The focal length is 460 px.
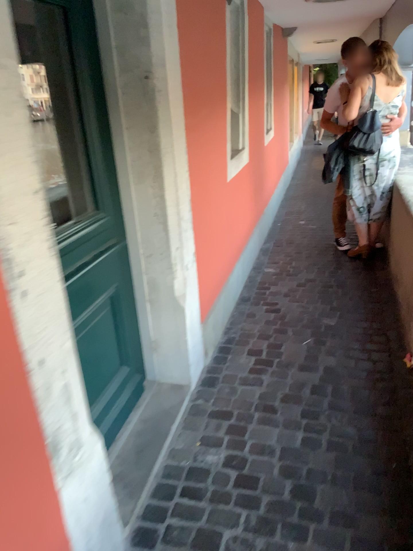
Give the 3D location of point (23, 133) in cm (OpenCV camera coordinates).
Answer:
(-38, -29, 97)

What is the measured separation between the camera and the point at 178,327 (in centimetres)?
219

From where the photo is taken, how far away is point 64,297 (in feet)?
3.85

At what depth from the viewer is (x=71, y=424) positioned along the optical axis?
120cm

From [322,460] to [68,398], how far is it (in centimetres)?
109

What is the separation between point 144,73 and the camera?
5.89 ft

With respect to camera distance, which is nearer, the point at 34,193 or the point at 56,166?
the point at 34,193

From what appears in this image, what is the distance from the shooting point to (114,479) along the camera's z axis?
1713mm

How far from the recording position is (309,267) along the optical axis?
3787 mm

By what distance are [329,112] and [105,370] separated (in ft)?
8.98

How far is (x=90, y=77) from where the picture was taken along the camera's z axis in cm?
179

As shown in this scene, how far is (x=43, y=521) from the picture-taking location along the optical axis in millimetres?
1084

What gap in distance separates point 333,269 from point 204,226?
1655mm

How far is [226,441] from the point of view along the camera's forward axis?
6.35ft

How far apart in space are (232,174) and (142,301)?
1348 mm

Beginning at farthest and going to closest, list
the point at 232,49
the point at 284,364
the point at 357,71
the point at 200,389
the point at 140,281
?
the point at 357,71 → the point at 232,49 → the point at 284,364 → the point at 200,389 → the point at 140,281

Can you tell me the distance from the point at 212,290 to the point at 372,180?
1.84 m

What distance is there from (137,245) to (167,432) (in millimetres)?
827

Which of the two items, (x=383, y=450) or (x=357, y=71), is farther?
(x=357, y=71)

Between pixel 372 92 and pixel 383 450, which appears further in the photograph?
pixel 372 92

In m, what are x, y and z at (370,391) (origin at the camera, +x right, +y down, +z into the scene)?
(0.78, 0.58, 2.19)

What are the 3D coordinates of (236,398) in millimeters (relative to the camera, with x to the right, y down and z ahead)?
(149, 619, 2215)

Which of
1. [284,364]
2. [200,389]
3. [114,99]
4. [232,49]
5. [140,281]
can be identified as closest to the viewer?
[114,99]
